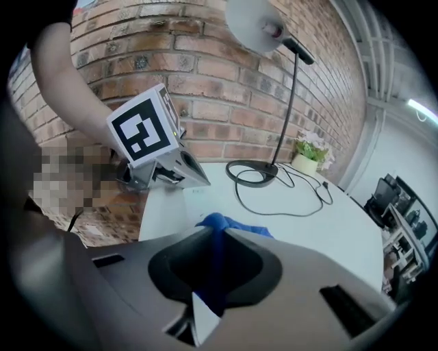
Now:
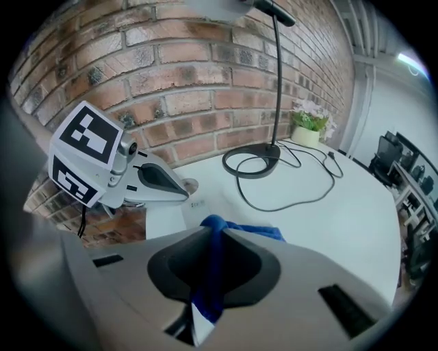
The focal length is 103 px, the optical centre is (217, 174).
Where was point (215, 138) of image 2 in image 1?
[224, 147]
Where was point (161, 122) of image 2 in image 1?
[184, 120]
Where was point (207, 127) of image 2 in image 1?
[219, 136]
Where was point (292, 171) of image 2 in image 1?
[285, 188]
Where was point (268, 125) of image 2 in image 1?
[272, 147]
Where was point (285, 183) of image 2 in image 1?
[277, 197]
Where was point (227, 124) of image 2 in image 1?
[237, 138]
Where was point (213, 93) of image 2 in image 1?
[232, 109]
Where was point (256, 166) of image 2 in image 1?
[254, 178]
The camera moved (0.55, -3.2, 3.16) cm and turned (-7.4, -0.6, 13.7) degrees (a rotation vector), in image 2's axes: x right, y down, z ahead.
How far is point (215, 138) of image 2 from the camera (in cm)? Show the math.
In image 1: (224, 147)
Lens distortion: small
Without the rotation = (224, 147) rotated by (7.4, 0.6, -13.7) degrees = (217, 131)
Shift in y = 131 − 138 = -7 px, too small to triangulate
Depth ≈ 29.8 cm
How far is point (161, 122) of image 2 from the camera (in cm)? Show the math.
In image 1: (184, 120)
Lens distortion: too large to triangulate
Depth ≈ 20.9 cm
